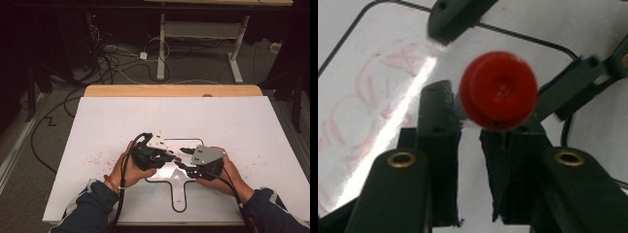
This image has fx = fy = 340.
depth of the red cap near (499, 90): 3 in
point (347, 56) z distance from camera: 9 in
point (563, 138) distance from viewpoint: 8 in
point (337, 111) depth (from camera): 8 in
